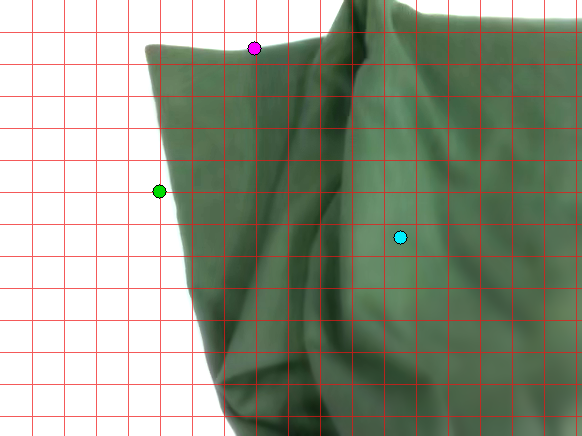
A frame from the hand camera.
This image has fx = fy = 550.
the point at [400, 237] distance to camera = 22.2 cm.
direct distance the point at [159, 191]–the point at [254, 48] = 7.7 cm.
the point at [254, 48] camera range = 24.9 cm.
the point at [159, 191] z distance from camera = 23.4 cm.
